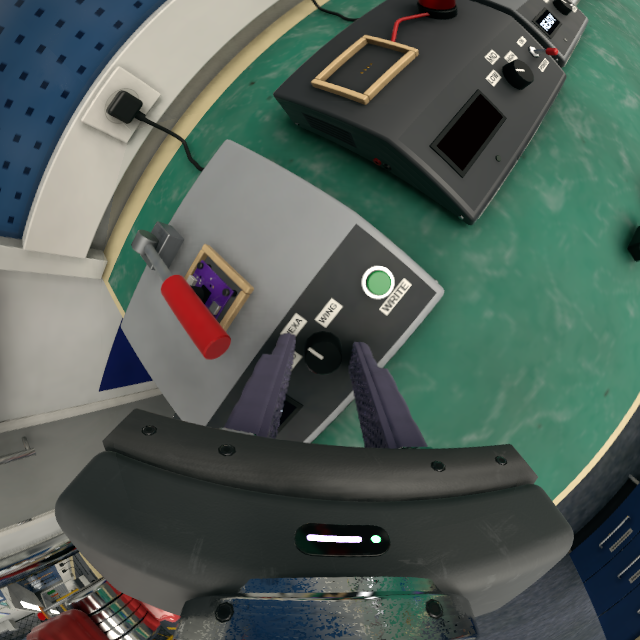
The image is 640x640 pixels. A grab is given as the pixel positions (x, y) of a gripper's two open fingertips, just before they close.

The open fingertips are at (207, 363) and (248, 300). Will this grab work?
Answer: Yes

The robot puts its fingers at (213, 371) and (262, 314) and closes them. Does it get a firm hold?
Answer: Yes

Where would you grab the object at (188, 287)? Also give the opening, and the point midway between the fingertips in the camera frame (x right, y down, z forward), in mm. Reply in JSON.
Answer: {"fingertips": [[183, 273], [241, 362]], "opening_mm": 90, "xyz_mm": [-83, -4, 198]}

